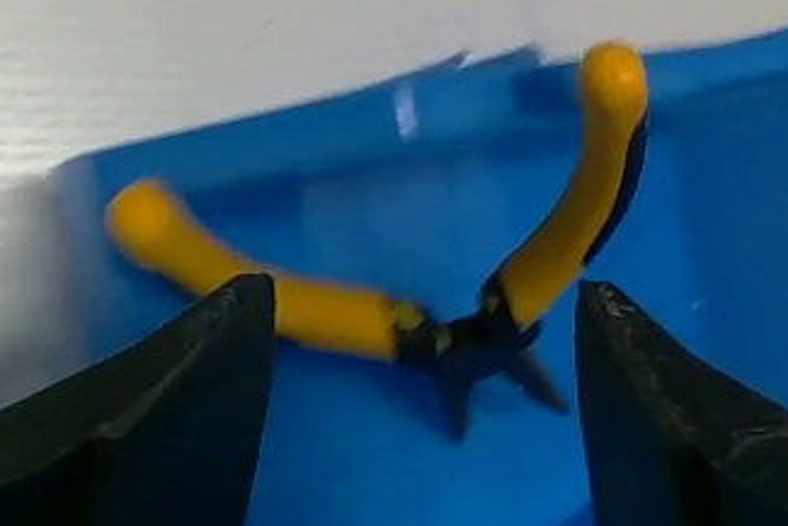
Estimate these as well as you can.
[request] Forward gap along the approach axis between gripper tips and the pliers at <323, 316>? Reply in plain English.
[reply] In the pointing direction, the distance still to close between the jaws and the pliers at <323, 316> is 0.029 metres.
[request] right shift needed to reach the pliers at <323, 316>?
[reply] no
